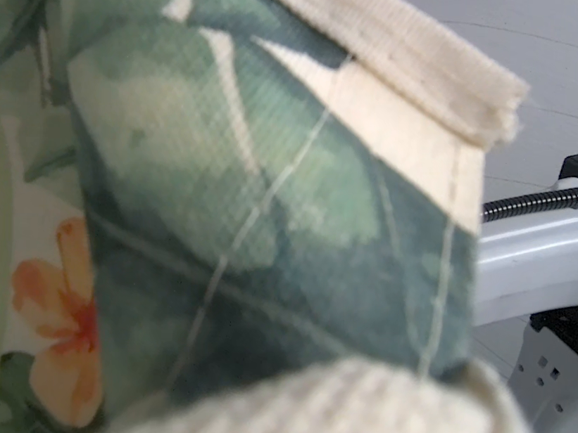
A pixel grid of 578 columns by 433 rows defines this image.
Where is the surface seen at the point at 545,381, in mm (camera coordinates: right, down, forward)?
(178, 109, 398)

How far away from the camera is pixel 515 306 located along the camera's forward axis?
1.028 feet

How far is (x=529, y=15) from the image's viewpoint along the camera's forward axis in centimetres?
68.7

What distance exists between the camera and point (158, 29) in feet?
0.197

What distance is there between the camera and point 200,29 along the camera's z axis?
0.061 metres

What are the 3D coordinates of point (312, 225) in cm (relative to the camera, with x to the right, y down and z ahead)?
(0.2, 0.1, 6.0)

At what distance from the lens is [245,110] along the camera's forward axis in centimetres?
6.0

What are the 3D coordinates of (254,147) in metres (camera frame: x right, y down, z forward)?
(-0.005, -0.008, 0.059)

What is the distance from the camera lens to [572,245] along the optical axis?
1.030ft

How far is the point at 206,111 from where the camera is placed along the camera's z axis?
5.9cm

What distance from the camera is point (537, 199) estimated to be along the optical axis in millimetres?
344

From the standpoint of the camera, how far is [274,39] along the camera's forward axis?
0.215 ft
